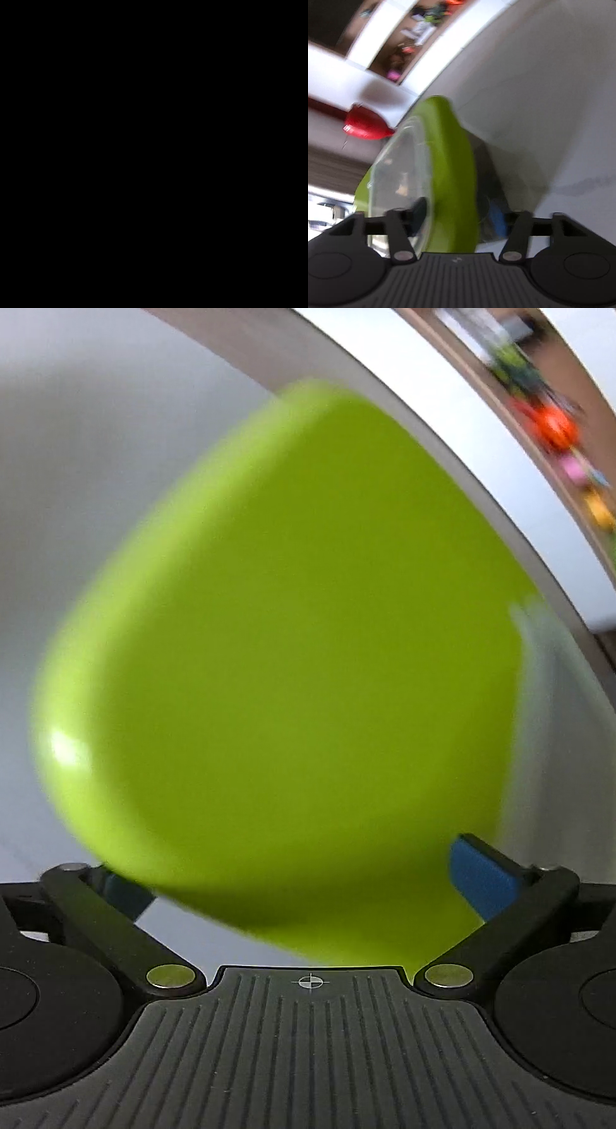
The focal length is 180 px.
**In this picture, how far from the camera is the box at (454, 180)?**
0.145 m, roughly.

**Camera distance of pixel (422, 33)?**
Looks like 1.306 m.

**Quick one: depth of pixel (483, 186)?**
About 0.320 m.

**If I drew a straight line from pixel (483, 186) to the box at (454, 180), how long would it be?**
That's roughly 0.184 m.

**Given pixel (350, 126) and pixel (410, 108), return the one farther from the camera.**
It's pixel (410, 108).

